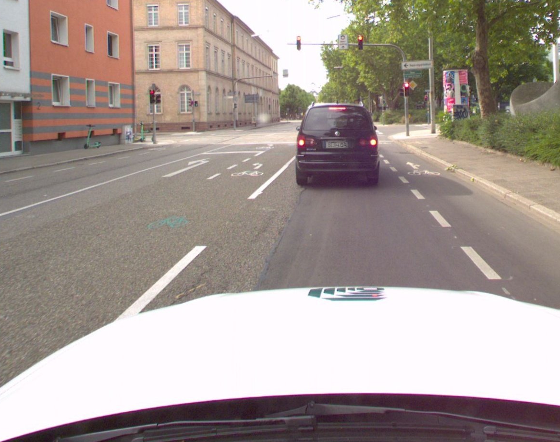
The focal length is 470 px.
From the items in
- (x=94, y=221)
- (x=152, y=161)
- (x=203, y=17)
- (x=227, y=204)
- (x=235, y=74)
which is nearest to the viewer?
(x=94, y=221)

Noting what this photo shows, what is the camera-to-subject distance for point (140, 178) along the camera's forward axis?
11992mm

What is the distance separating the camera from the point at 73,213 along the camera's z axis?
806 centimetres

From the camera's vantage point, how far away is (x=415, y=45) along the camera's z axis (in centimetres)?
4248

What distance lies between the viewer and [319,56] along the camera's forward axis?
67.6 metres

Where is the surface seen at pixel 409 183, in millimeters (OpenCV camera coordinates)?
(2743, -756, 9630)

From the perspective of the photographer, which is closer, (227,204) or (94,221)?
(94,221)

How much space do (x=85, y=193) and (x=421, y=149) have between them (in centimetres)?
1162

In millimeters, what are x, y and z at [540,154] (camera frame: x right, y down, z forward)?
(6436, -1516, 10766)

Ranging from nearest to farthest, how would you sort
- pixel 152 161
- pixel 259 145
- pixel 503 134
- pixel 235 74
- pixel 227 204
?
pixel 227 204 < pixel 503 134 < pixel 152 161 < pixel 259 145 < pixel 235 74

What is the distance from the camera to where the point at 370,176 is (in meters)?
9.45

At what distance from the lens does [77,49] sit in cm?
2246

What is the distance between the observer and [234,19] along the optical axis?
5459 centimetres

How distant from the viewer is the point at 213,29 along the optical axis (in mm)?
46854

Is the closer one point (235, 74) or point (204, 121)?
point (204, 121)

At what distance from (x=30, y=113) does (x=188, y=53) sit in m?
33.1

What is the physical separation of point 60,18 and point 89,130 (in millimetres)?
5297

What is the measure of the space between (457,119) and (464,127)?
5.59 metres

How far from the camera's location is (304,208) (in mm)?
7538

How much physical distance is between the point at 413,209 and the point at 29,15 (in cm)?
1875

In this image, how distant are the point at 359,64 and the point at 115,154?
3921 centimetres

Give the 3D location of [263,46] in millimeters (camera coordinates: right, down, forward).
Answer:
(-2820, -29034, 76021)

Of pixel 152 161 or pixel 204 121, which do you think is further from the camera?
pixel 204 121
